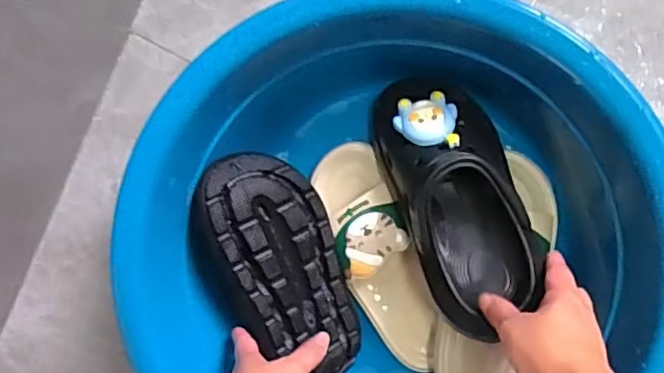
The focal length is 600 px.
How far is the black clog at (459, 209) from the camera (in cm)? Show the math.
Edge pixels: (385, 88), (498, 342)
True span ≈ 24.4 cm
Apparent span = √((498 - 385)² + (342 - 88)²) = 278 px
Distance = focal length · true span / apparent span = 600 · 24.4 / 278 = 52.7 cm
